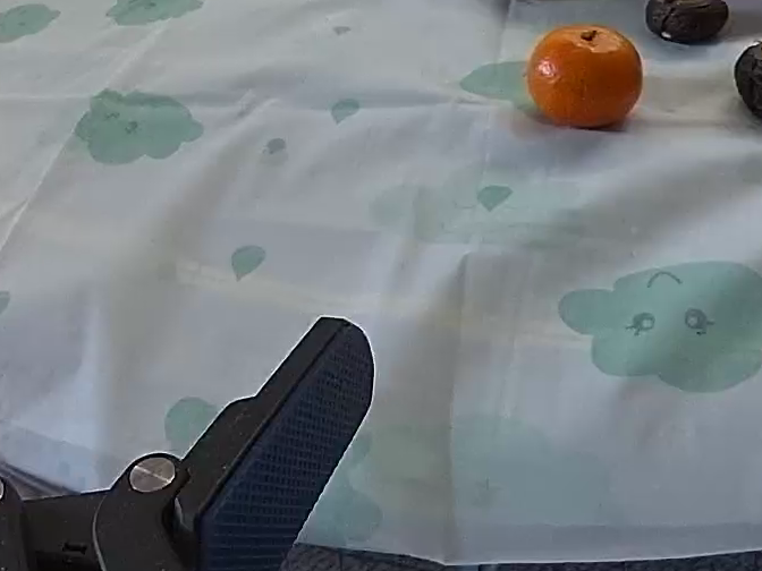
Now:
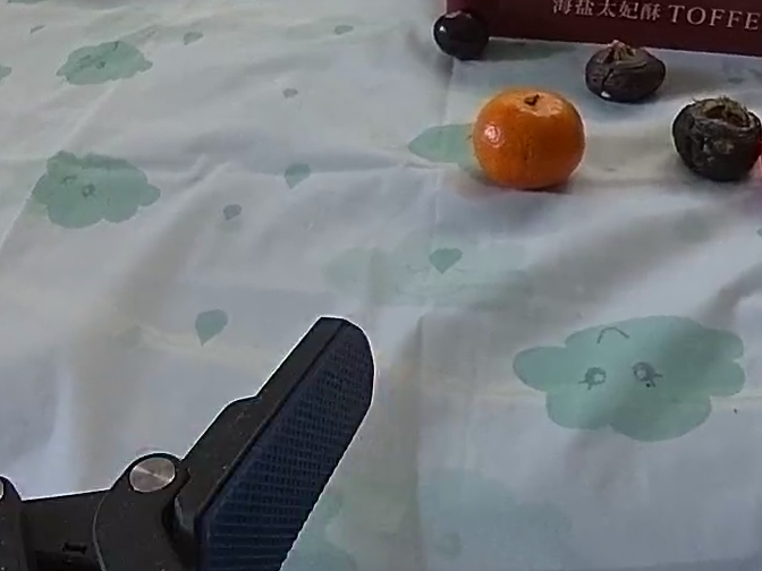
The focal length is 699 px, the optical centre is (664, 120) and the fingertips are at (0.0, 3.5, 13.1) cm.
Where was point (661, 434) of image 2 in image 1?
[710, 385]
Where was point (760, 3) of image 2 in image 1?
out of view
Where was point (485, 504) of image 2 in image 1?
[521, 453]
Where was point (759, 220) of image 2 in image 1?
out of view
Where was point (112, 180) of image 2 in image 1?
[156, 117]
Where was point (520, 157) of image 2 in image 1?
[576, 93]
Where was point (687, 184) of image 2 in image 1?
[749, 127]
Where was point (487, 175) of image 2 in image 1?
[541, 111]
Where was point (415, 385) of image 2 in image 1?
[455, 326]
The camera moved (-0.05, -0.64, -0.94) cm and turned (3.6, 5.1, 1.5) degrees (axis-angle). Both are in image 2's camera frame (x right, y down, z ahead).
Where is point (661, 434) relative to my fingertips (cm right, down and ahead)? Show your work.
Match in image 1: (710, 385)
Lens distortion: too large to triangulate
Depth by eye ≈ 17.9 cm
Right of the camera ≈ -0.1 cm
Down from the camera ≈ 8.7 cm
Offset = (right, down, depth) − fingertips = (-0.1, 8.7, 17.9) − (0.0, 3.5, 13.1) = (-0.1, 5.2, 4.8) cm
Between the fingers? no
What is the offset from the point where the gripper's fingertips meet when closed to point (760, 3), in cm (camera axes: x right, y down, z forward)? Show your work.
Match in image 1: out of view, so can't triangulate
Depth by eye ≈ 37.1 cm
Right of the camera = (x − centre x) × depth ÷ focal length = (760 − 664) × 37.1 ÷ 699 = 5.1 cm
Down from the camera = (y − centre y) × depth ÷ focal length = (3 − 120) × 37.1 ÷ 699 = -6.2 cm
Offset = (right, down, depth) − fingertips = (5.1, -6.2, 37.1) − (0.0, 3.5, 13.1) = (5.1, -9.7, 24.0) cm
Between the fingers? no
